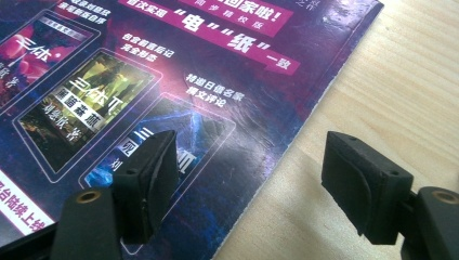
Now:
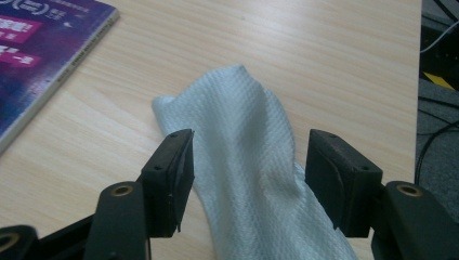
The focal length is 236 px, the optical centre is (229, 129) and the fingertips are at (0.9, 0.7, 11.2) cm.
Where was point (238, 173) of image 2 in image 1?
out of view
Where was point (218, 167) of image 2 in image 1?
out of view
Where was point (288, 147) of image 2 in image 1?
out of view
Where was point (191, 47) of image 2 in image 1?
out of view
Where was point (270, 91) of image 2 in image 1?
out of view
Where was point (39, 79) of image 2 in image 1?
[303, 96]
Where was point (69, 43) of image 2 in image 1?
[333, 49]
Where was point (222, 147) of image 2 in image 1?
out of view
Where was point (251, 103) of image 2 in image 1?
out of view
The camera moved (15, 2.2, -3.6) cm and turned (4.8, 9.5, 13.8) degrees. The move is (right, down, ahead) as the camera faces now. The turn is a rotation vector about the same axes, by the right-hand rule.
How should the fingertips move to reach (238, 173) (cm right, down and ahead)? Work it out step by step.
In image 1: out of view, so can't triangulate
Depth ≈ 13.8 cm
Right of the camera = (x − centre x) × depth / focal length = (238 − 229) × 13.8 / 236 = 0.5 cm
Down from the camera = (y − centre y) × depth / focal length = (173 − 129) × 13.8 / 236 = 2.6 cm
From the fingertips = (right, down, depth) − fingertips = (0.5, 2.6, 13.8) − (0.9, 0.7, 11.2) = (-0.4, 1.9, 2.6) cm
If I closed now, would that point be between the fingertips? no
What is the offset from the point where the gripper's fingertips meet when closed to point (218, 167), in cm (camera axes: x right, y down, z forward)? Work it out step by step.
In image 1: out of view, so can't triangulate
Depth ≈ 14.6 cm
Right of the camera = (x − centre x) × depth / focal length = (218 − 229) × 14.6 / 236 = -0.7 cm
Down from the camera = (y − centre y) × depth / focal length = (167 − 129) × 14.6 / 236 = 2.4 cm
From the fingertips = (right, down, depth) − fingertips = (-0.7, 2.4, 14.6) − (0.9, 0.7, 11.2) = (-1.6, 1.7, 3.4) cm
If I closed now, would that point be between the fingertips? no
